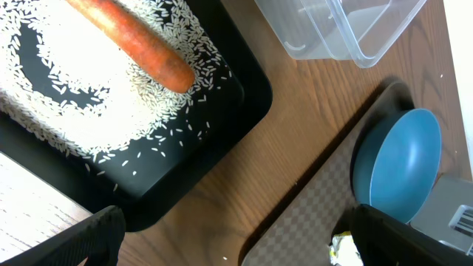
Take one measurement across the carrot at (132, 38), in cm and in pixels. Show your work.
True size ≈ 2.6 cm
Endpoints: (123, 49), (144, 25)
Apparent size = √((144 − 123)² + (49 − 25)²) = 32 px
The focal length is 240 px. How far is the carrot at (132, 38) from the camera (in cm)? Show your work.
Depth = focal length × true size ÷ apparent size = 240 × 2.6 ÷ 32 = 19.5 cm
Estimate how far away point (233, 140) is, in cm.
23.2
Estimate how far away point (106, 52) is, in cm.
19.5
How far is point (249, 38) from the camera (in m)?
0.259
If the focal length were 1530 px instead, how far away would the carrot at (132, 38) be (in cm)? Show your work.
Depth = focal length × true size ÷ apparent size = 1530 × 2.6 ÷ 32 = 124.3 cm
